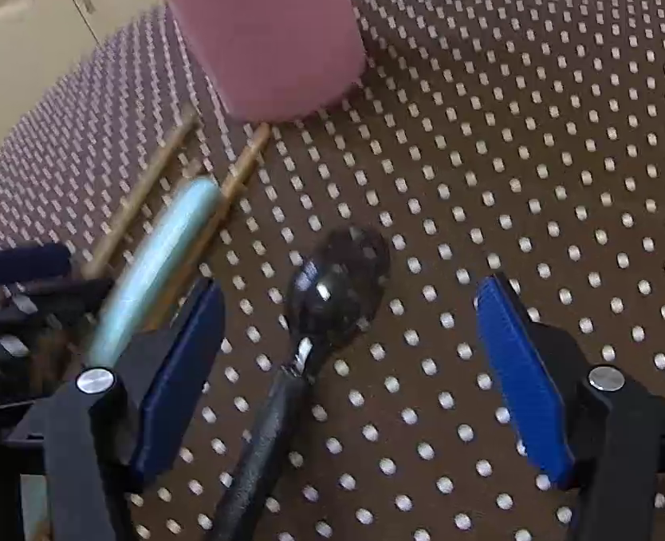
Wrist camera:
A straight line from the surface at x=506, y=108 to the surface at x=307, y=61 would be 3.6 in long.
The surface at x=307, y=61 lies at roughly 8.0 in from the camera.
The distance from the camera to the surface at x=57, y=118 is 12.4 in.
